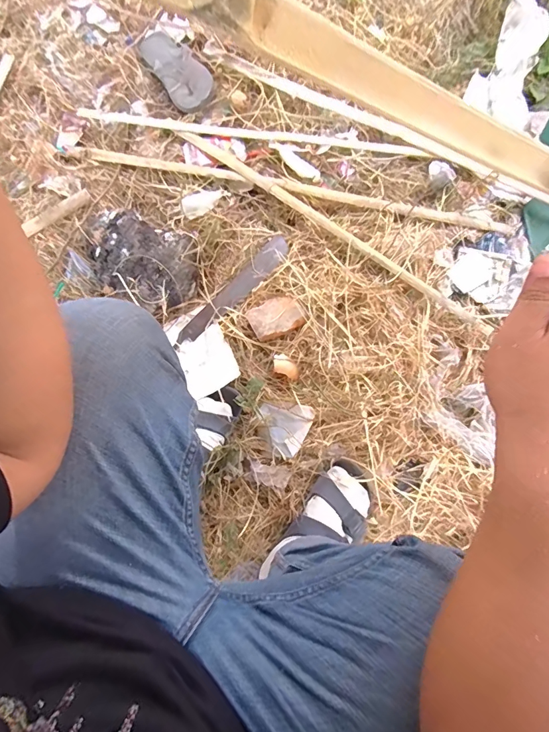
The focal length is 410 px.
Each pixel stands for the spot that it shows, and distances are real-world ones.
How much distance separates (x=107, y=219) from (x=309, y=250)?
1.287 ft

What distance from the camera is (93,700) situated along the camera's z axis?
252 mm

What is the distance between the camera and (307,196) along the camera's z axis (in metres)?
0.85

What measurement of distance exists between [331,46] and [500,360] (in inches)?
8.71

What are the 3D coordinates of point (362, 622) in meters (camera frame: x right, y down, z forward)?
(0.071, 0.207, 0.326)

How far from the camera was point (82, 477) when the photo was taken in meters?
0.33

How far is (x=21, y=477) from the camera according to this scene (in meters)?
0.27

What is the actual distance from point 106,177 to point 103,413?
2.425 feet

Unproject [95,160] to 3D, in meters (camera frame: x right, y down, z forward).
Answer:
(-0.393, -0.452, 0.893)

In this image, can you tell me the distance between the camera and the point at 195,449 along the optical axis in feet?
1.29

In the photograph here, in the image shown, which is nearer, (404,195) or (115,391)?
(115,391)

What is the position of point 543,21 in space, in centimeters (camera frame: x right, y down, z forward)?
(56.3, -72.1, 84.9)

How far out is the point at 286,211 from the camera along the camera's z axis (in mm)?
855

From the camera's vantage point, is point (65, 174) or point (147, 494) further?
point (65, 174)

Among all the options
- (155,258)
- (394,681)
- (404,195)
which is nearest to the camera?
(394,681)

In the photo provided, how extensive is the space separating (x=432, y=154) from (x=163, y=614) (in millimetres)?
935

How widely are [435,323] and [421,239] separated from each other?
17.4 cm

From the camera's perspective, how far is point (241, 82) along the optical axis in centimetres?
93.4

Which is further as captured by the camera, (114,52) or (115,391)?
(114,52)

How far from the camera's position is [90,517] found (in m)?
0.34

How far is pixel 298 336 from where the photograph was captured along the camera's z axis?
75.8 centimetres

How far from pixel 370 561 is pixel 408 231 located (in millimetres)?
652

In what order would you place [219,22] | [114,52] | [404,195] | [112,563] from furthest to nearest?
[114,52] → [404,195] → [112,563] → [219,22]
